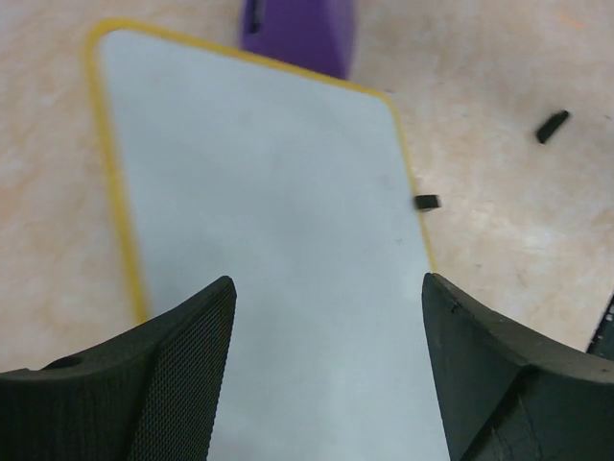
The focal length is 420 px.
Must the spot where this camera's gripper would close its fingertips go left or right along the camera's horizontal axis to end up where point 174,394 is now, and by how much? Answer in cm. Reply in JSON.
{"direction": "left", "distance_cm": 3.7}

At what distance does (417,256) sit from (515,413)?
0.292 m

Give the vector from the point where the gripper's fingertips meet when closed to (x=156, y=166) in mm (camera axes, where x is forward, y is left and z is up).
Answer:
(51, 79, 50)

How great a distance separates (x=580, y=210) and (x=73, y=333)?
52.4cm

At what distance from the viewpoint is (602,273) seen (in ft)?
1.344

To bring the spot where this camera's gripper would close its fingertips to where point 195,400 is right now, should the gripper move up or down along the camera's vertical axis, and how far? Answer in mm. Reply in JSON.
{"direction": "down", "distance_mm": 24}

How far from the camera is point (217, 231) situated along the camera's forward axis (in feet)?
0.708

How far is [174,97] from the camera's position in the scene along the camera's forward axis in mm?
216

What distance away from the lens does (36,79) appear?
1.404 feet

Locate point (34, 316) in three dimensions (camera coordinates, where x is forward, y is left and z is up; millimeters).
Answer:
(410, 262, -83)

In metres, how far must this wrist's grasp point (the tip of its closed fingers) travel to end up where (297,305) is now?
0.099

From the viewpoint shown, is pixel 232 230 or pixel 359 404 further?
pixel 359 404

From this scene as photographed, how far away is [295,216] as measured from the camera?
0.856 feet

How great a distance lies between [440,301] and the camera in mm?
126

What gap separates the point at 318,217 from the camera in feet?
0.909

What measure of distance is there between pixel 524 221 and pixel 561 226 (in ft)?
0.132

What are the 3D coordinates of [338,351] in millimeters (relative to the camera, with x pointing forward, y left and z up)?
(257, -20, -75)

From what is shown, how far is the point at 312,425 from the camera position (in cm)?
22.8

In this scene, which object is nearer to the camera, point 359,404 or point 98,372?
point 98,372

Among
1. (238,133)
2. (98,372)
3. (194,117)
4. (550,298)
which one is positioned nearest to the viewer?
(98,372)

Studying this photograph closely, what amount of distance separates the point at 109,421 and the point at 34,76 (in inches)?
18.61

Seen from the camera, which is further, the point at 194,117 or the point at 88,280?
the point at 88,280

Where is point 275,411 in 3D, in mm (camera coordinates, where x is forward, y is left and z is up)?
(214, 16, -93)

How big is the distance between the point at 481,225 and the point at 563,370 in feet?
1.225

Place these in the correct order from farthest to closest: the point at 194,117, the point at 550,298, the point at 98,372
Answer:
the point at 550,298, the point at 194,117, the point at 98,372

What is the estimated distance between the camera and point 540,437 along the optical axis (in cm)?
6.3

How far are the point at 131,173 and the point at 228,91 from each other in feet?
0.277
